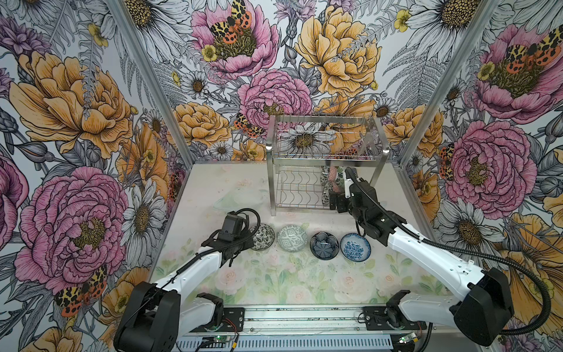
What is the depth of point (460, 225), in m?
0.878
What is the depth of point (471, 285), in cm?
42.0
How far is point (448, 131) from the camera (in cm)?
93.3
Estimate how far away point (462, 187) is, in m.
0.866
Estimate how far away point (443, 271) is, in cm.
45.9
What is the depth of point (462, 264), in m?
0.454
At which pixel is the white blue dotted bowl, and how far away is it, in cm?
(355, 248), 91.0 cm
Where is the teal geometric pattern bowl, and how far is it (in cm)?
(292, 238), 93.2 cm
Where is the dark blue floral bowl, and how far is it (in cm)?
(323, 245), 91.1 cm
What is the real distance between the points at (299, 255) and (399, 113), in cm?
80.0
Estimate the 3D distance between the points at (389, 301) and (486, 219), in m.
0.443
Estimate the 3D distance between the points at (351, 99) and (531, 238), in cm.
76.3
